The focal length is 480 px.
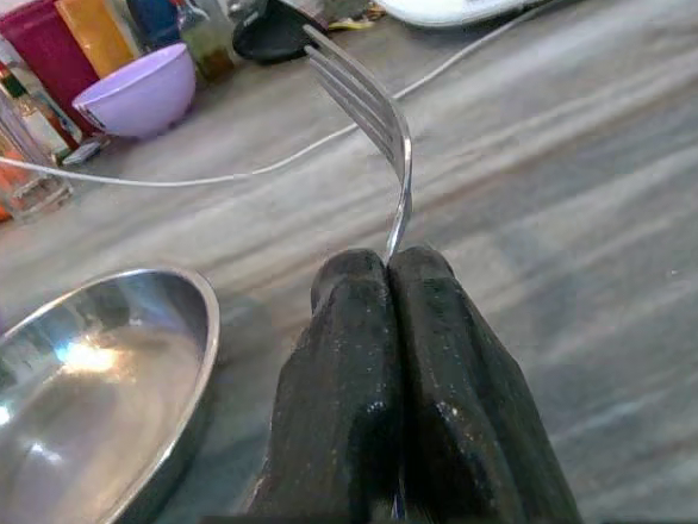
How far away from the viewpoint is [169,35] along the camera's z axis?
0.571m

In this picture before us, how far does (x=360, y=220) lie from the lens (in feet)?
0.756

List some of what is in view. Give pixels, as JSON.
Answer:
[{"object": "fork", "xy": [376, 114]}]

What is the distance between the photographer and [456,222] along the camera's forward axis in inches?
7.94

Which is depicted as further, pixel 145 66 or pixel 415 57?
pixel 145 66

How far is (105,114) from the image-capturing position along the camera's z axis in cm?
48.5

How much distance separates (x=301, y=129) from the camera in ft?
1.182

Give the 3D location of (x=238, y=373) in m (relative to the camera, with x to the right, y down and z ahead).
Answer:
(-0.041, 0.041, 0.177)

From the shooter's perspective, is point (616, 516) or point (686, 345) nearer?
point (616, 516)

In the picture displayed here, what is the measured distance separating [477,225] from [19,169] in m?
0.440

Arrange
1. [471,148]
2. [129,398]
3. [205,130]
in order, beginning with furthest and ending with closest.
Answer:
[205,130]
[471,148]
[129,398]

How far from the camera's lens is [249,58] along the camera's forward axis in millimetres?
565

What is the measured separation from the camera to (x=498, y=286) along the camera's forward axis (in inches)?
6.47

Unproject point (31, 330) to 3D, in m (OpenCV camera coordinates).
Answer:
(-0.146, 0.032, 0.221)

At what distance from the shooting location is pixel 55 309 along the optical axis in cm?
22.2

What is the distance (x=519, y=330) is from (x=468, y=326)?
0.085m

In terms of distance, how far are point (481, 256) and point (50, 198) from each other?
44.4 centimetres

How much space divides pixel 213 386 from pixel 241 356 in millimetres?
15
